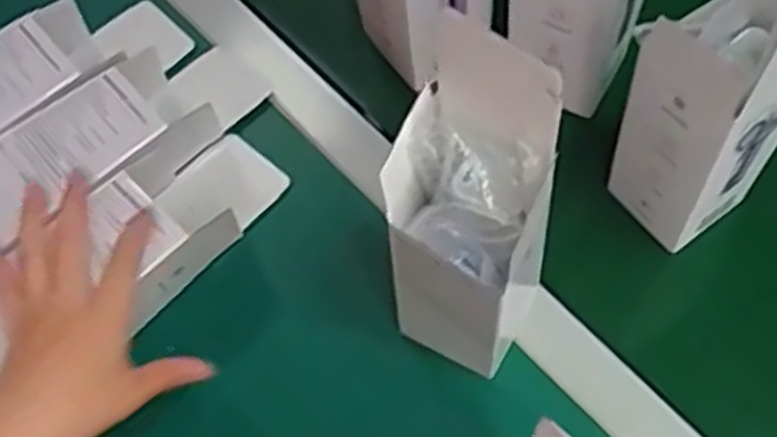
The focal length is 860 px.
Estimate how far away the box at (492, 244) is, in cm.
49.2
